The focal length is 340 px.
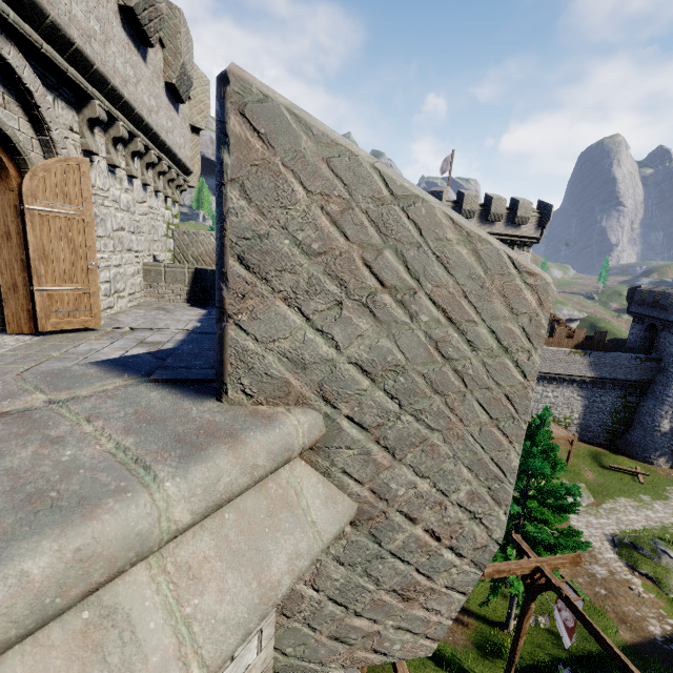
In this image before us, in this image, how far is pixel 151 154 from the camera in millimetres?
8758

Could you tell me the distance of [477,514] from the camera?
4.70ft

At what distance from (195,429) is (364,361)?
22.5 inches

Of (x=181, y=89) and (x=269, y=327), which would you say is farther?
(x=181, y=89)

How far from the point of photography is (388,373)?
1.20 m

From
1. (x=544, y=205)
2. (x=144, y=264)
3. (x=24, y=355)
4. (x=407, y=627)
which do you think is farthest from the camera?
(x=544, y=205)

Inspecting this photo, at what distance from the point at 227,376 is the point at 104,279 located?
24.9 ft

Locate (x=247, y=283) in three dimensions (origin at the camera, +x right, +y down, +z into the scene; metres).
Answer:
(-0.27, -0.16, 1.04)

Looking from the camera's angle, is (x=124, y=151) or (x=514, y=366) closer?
(x=514, y=366)

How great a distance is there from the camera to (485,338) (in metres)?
1.24

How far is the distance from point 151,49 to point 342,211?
1083 centimetres

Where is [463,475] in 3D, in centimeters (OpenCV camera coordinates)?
(52, 57, 137)

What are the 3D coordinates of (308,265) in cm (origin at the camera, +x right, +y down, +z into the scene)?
(-9, -22, 106)

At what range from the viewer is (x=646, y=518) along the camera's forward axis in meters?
25.9

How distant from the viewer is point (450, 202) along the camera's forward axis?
89.8ft

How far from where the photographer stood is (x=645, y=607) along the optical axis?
60.7 ft

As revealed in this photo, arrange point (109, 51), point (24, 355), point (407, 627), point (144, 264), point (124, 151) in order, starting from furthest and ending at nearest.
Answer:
point (144, 264) → point (124, 151) → point (109, 51) → point (24, 355) → point (407, 627)

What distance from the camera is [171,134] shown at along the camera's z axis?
400 inches

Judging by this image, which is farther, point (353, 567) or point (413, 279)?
point (353, 567)

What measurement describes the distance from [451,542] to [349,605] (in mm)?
504

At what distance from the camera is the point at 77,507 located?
2.11 ft

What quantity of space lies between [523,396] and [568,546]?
685 inches

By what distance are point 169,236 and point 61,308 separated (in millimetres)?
7130
